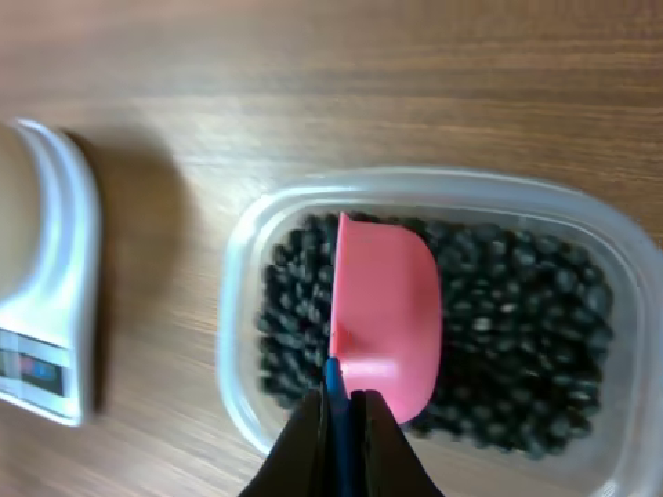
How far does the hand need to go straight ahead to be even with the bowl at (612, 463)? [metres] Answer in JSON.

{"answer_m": 0.029}

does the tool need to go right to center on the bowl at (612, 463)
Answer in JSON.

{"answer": true}

